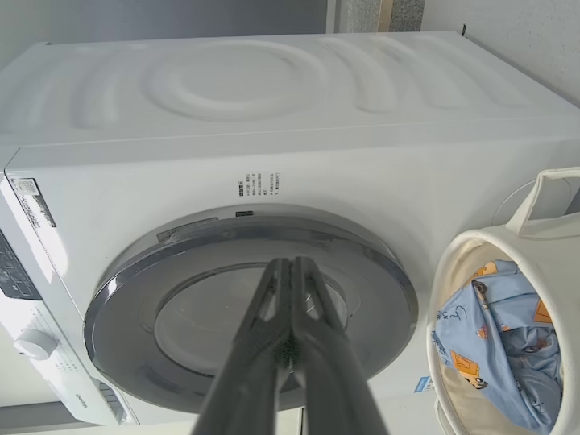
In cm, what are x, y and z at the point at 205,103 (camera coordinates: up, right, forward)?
(15.0, -11.3, 52.0)

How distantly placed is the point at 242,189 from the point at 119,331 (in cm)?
27.3

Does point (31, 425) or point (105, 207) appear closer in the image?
point (105, 207)

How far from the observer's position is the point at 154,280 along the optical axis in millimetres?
492

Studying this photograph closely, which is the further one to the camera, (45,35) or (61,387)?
(45,35)

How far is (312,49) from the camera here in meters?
0.687

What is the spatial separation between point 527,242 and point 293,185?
253 mm

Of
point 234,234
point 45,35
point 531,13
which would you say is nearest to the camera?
point 234,234

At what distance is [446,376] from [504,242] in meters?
0.284

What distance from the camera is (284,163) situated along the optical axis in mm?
435

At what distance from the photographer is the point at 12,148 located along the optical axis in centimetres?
43.8

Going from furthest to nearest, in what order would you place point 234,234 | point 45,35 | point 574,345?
point 45,35 → point 234,234 → point 574,345

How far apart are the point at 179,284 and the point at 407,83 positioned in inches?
17.00

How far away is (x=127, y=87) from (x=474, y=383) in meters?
0.600

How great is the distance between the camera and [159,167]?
1.375 ft

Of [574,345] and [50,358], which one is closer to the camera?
[574,345]

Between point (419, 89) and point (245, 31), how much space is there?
32.13 inches

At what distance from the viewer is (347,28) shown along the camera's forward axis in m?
1.098

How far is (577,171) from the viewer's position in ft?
1.258

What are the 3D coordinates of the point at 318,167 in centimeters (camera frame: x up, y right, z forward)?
(5.5, 3.1, 44.4)

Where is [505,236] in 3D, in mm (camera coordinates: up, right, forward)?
(-20, 226, 417)

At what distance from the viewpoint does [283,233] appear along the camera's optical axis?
447 mm

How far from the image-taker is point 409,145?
446 millimetres
